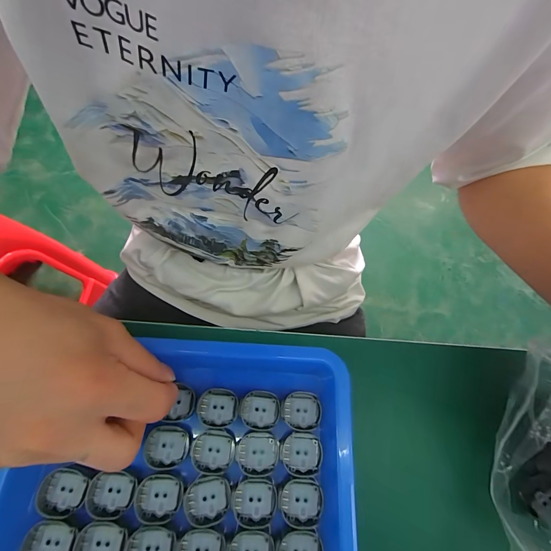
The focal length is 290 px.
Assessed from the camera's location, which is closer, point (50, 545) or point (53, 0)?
point (53, 0)

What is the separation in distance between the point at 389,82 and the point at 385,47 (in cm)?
1.8

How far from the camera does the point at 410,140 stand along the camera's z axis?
200mm

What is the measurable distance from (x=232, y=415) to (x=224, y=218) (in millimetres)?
172

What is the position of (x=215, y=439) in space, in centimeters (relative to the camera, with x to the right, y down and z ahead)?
(-4.1, 11.3, 19.8)

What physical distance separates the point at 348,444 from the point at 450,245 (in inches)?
42.47

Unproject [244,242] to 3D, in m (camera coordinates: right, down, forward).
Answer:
(-0.031, -0.033, 0.290)

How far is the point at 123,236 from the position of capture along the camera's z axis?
1.073 meters

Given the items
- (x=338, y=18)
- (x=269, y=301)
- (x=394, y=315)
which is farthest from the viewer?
(x=394, y=315)

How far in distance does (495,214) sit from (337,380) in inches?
8.90

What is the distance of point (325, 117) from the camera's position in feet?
0.565

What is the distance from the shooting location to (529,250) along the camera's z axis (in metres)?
0.235

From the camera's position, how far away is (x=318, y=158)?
19.5 centimetres

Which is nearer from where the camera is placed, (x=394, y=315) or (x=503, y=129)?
(x=503, y=129)

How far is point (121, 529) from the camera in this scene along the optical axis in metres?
0.177

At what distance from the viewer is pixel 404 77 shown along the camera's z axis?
0.158 metres

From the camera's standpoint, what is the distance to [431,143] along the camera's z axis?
0.209 meters

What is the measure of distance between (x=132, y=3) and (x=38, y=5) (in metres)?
0.047

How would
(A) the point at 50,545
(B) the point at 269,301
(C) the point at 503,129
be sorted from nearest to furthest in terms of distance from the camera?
(A) the point at 50,545, (C) the point at 503,129, (B) the point at 269,301

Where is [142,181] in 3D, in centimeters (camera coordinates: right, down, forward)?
(-11.9, -8.4, 25.8)

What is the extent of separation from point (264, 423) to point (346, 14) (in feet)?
0.785

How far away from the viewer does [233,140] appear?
0.204 metres

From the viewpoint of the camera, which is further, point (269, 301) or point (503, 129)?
point (269, 301)
